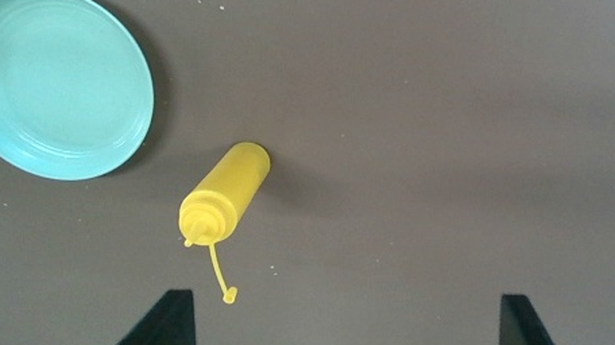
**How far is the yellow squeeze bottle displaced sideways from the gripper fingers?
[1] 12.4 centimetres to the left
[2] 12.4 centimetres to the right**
[1] 12.4 centimetres to the left

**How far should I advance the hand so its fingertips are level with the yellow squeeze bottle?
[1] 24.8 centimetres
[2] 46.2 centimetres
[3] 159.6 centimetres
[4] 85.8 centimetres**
[1] 24.8 centimetres

